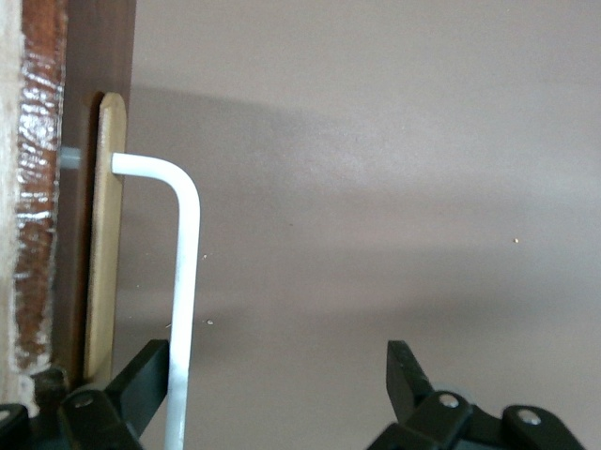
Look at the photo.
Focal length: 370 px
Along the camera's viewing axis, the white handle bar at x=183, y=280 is 5.1 inches out.
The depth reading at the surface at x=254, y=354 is 12.2 inches.
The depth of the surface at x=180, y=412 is 5.3 inches.
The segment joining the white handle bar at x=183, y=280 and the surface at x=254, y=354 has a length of 8.0 inches.
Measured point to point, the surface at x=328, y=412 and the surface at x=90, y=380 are 10.0 inches apart.
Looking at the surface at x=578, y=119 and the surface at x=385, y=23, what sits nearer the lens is the surface at x=385, y=23.
